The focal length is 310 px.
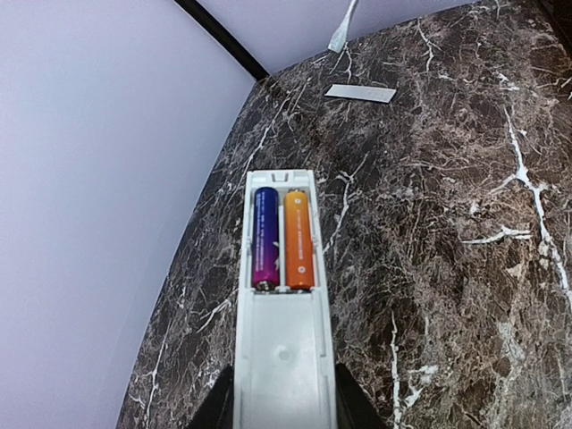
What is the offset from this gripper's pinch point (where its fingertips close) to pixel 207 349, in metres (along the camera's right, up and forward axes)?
(-0.105, -0.141, 0.316)

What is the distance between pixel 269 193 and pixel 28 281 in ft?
1.791

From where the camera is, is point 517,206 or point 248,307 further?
point 517,206

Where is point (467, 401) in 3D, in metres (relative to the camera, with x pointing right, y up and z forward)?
(0.156, -0.153, 0.187)

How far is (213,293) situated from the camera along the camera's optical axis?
1.523 ft

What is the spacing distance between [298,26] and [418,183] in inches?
22.79

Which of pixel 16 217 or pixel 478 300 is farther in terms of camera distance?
pixel 16 217

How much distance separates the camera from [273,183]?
0.129 metres

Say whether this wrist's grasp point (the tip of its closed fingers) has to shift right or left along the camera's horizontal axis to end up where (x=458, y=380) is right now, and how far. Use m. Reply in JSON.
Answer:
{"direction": "right", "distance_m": 0.149}

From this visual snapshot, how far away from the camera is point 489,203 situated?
25.8 centimetres

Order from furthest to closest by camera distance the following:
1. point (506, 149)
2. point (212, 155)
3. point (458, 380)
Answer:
point (212, 155), point (506, 149), point (458, 380)

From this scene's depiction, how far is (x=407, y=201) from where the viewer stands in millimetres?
325

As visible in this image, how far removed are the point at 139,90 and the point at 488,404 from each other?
0.768 m

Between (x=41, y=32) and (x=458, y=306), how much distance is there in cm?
81.4

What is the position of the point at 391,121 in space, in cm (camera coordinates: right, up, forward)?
(16.0, 13.2, 40.0)

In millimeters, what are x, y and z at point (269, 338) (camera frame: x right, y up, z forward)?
(-3, -36, 85)

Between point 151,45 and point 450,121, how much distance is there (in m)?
0.659

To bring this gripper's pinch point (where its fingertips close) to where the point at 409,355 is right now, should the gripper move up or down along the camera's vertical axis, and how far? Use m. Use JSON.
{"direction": "down", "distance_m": 0.073}

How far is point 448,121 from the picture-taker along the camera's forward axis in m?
0.336

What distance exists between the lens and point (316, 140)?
1.601 feet

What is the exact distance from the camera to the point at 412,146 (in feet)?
1.169

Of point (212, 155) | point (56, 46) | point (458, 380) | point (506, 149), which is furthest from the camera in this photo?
point (212, 155)

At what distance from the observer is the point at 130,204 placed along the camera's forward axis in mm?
578

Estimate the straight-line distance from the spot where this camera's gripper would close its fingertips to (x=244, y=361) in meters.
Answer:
0.021

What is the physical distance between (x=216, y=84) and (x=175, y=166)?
264mm

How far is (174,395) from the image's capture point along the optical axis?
401mm
